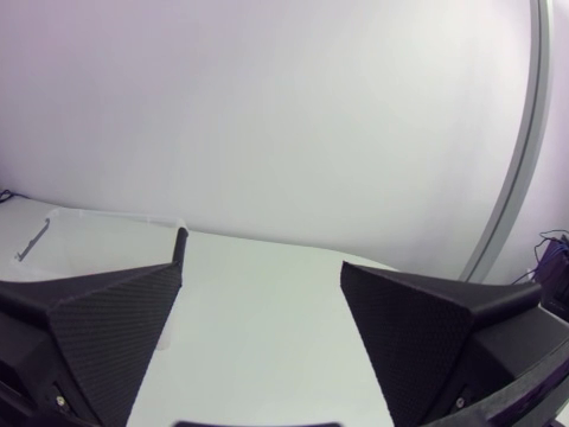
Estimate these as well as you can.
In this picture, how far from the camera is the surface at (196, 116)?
23.4 inches

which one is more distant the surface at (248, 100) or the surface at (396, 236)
The surface at (396, 236)

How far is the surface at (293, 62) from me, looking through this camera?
21.5 inches

